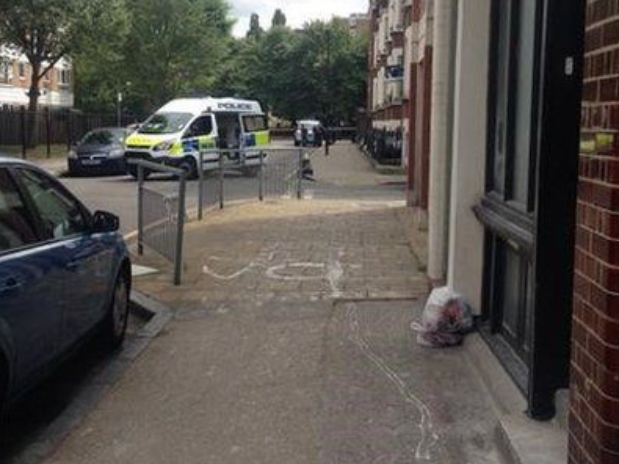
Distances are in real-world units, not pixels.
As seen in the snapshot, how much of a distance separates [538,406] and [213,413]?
1.82m

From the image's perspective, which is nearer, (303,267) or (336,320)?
(336,320)

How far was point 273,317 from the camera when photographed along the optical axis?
784cm

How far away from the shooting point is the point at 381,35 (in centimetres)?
4297

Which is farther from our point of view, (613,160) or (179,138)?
(179,138)

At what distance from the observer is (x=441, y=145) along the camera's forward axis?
878 cm

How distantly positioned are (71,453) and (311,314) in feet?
11.2

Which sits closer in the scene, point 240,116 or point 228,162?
point 228,162

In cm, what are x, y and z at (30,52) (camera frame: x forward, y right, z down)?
(4228, -1242, -800)

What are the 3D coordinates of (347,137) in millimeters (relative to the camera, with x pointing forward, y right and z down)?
(79433, 3180, -8008)

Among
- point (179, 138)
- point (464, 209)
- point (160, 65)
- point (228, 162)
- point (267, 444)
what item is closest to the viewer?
point (267, 444)

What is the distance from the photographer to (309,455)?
4.64m

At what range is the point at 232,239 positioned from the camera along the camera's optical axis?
12599 mm

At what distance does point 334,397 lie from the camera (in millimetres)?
5581

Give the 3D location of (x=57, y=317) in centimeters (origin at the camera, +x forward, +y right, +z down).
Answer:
(535, -142, 48)

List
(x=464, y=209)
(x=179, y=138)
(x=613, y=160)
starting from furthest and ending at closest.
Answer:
(x=179, y=138)
(x=464, y=209)
(x=613, y=160)

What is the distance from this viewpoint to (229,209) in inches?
662

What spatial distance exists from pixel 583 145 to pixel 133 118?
57701 mm

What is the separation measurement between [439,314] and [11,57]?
47.5m

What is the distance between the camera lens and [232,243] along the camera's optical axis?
12.1m

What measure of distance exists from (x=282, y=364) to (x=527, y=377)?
1.84m

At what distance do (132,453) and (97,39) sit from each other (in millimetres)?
38905

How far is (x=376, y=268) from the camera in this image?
1014 cm
